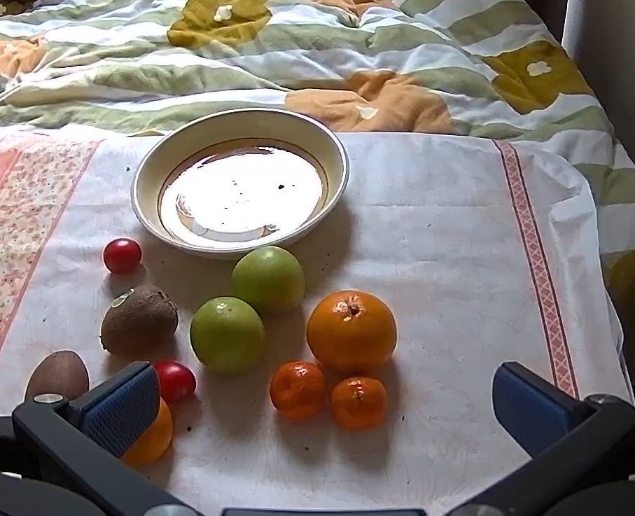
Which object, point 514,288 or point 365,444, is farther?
point 514,288

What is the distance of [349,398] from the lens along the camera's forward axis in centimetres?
32.8

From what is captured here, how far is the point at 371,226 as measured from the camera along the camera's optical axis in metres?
0.465

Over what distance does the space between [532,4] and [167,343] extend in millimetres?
1494

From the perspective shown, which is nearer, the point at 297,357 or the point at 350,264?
the point at 297,357

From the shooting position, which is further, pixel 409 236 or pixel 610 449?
pixel 409 236

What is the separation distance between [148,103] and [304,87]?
0.306m

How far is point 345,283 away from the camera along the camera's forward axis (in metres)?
0.425

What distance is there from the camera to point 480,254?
438mm

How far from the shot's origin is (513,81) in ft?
3.044

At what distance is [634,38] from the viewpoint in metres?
0.984

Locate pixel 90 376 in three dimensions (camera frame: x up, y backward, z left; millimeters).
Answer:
(-93, -375, 177)

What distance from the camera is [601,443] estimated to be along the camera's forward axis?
73 mm

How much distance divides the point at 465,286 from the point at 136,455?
11.12 inches

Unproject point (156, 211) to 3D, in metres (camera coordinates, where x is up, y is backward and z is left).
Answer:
(0.043, -0.470, 0.150)

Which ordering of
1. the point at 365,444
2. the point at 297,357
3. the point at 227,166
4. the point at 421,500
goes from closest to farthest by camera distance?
the point at 421,500 → the point at 365,444 → the point at 297,357 → the point at 227,166

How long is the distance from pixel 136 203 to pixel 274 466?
25.7cm

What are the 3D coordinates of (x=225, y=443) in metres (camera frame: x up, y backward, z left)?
(-0.128, -0.340, 0.063)

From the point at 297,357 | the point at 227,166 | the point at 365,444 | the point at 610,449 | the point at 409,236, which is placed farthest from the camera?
the point at 227,166

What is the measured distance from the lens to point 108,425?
0.103m

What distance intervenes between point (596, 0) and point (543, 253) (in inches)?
44.34

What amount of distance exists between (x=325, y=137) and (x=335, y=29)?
0.589m

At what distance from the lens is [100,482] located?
66 mm
